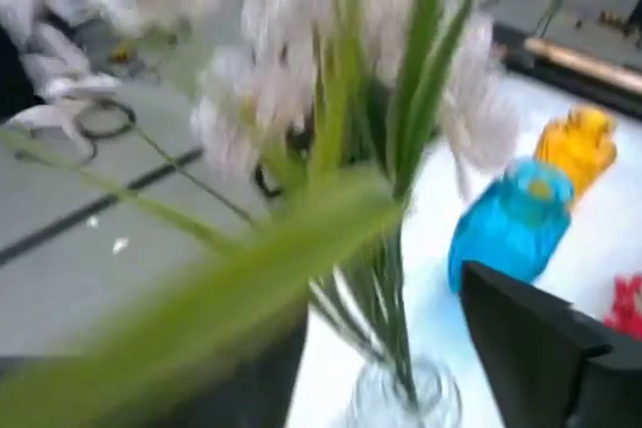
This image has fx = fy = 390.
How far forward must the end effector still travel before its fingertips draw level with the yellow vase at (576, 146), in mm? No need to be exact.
approximately 299 millimetres

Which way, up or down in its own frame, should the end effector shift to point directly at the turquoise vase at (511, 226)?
down

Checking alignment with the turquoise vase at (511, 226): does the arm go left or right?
right

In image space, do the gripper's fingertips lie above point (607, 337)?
yes

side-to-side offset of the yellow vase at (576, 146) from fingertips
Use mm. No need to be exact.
right: 220 millimetres

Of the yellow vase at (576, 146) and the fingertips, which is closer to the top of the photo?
the yellow vase at (576, 146)

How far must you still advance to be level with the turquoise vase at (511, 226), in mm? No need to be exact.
approximately 159 millimetres

